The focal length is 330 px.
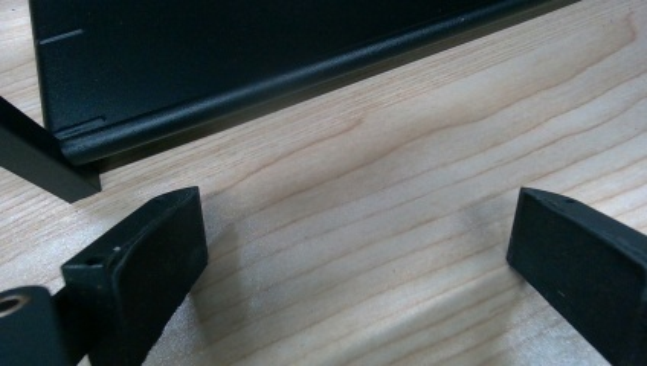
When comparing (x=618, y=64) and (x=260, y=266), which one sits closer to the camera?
(x=260, y=266)

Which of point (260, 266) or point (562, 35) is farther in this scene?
point (562, 35)

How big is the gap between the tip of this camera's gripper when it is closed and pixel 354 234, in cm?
1.2

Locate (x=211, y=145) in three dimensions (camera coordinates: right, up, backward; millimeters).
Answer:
(-46, 15, -135)

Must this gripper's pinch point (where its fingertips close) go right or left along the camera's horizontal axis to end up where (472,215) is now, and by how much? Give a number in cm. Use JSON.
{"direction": "right", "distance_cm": 4.5}

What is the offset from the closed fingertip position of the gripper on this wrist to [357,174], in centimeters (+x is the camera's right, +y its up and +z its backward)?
(0.4, 1.1, -1.5)

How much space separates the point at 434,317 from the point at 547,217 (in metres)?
0.047

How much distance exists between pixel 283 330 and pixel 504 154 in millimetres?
107

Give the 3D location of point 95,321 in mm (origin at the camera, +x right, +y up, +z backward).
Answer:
(-41, -25, -58)

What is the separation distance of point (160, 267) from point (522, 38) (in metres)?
0.186

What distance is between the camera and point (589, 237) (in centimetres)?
6.9

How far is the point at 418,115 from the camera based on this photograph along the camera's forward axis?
142 millimetres

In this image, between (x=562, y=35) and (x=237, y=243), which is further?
(x=562, y=35)

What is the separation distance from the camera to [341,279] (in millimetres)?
111

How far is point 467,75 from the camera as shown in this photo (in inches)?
6.01

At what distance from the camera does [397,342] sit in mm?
102

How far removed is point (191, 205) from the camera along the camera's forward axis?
8.5 cm

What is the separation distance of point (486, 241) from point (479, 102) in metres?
0.063

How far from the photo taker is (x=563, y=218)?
2.95 inches

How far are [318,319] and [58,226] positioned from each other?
0.099m

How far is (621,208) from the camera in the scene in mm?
123

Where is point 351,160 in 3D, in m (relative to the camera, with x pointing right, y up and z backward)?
(0.011, 0.009, -0.131)

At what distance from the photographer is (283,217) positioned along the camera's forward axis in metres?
0.120

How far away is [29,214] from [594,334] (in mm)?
175

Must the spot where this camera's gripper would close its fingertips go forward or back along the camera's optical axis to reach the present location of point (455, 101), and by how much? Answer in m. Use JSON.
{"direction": "forward", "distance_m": 0.032}
